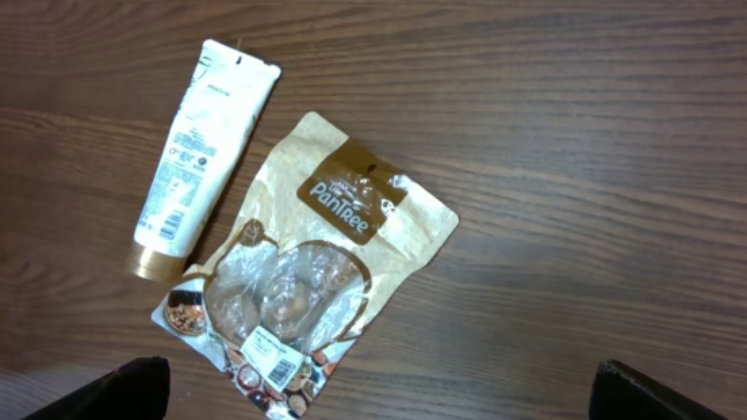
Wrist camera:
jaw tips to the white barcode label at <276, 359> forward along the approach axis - 21.2 centimeters
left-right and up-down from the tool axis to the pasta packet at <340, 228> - left by 3.0 centimeters, then down by 7.7 centimeters
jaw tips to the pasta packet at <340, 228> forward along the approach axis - 24.1 centimeters
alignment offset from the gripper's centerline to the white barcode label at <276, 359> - left by 8.4 centimeters, then down by 18.5 centimeters
